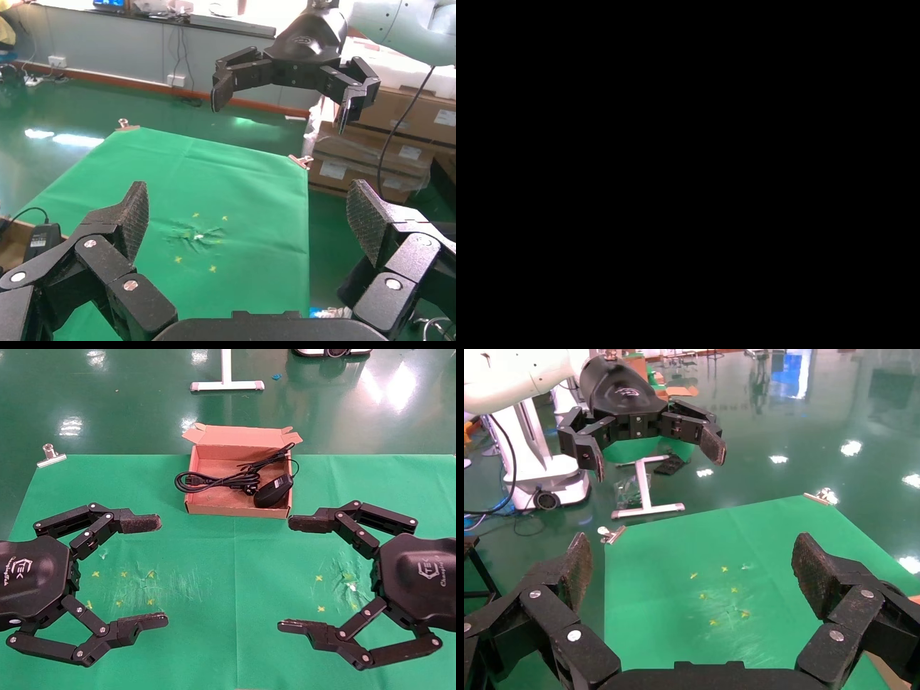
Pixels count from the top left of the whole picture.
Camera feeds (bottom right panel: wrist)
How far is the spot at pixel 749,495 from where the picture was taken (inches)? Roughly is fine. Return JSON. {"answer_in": 85}
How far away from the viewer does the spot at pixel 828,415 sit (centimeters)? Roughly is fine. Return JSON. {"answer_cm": 320}
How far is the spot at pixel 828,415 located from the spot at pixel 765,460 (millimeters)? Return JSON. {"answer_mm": 1158}
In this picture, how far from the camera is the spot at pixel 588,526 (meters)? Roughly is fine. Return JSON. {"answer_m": 2.17}
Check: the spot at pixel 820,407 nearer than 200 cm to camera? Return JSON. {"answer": false}
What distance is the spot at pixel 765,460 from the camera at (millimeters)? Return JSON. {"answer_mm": 2535}
